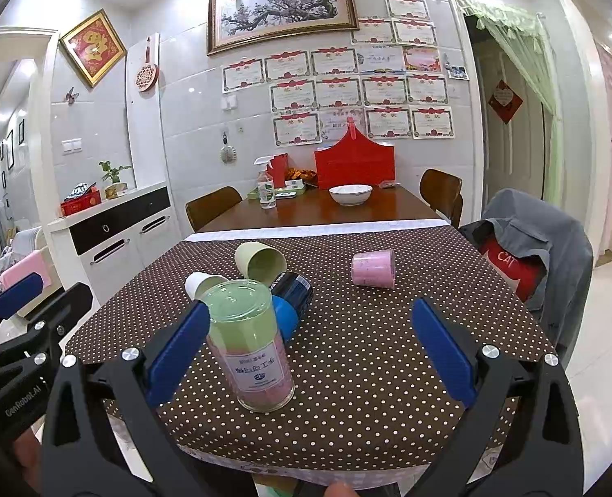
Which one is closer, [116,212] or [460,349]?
[460,349]

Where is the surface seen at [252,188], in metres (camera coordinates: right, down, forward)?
(-0.342, -0.377, 1.539)

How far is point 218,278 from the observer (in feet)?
1.270

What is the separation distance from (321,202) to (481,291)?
2.527ft

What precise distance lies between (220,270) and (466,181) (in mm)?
1526

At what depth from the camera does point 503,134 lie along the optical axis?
5.241 feet

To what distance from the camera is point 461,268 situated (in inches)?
16.71

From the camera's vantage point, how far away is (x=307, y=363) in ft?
0.955

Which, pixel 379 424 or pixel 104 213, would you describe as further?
pixel 104 213

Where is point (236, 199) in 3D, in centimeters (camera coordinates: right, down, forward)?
(-38.3, -26.2, 132.7)

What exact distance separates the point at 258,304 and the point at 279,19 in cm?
167.2

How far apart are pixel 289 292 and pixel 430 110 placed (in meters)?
1.441

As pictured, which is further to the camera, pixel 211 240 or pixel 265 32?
pixel 265 32

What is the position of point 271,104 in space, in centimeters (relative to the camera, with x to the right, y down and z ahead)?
(-20.9, -85.1, 131.3)

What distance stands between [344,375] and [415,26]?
1.752 meters

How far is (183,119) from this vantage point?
139.7 centimetres

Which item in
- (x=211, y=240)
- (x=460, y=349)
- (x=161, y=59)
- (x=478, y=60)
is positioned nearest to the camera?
(x=460, y=349)

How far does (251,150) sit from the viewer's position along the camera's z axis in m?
1.447

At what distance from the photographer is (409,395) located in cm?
22.1

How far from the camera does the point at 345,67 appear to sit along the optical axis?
116.9 centimetres

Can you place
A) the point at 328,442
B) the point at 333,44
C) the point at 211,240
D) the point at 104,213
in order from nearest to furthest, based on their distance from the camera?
the point at 328,442 → the point at 211,240 → the point at 104,213 → the point at 333,44

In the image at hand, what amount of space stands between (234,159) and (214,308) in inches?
58.03

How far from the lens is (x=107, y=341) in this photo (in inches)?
12.53
